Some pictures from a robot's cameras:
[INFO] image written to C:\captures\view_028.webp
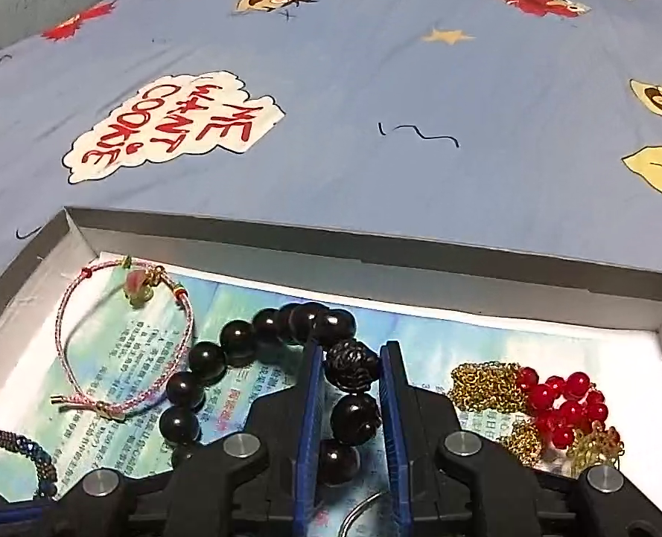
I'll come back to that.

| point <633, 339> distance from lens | 154 mm |
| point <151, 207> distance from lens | 249 mm |
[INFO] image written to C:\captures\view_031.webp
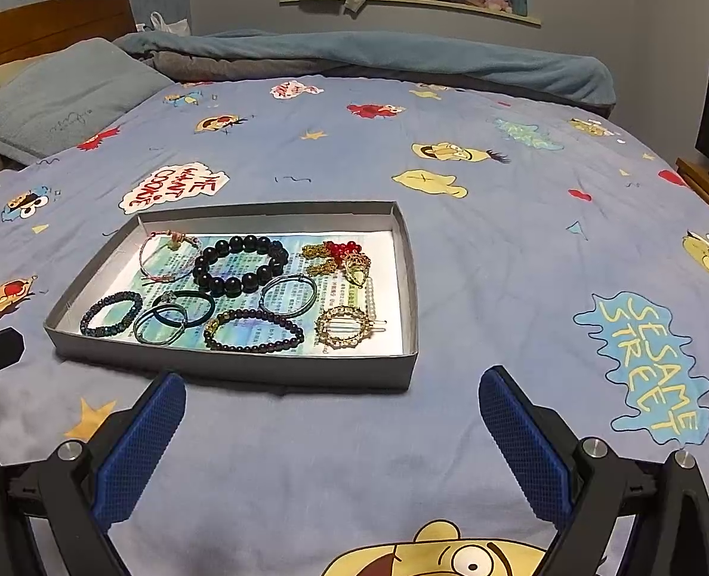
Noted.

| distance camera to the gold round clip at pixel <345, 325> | 275 mm |
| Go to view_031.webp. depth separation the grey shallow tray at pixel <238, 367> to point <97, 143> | 402 mm |
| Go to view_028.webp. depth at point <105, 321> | 196 mm |
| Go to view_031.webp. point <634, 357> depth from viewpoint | 237 mm |
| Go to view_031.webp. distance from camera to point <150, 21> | 1419 mm |
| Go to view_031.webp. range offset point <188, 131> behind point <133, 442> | 601 mm |
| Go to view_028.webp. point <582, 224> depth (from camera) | 207 mm |
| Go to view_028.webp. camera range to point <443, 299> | 175 mm |
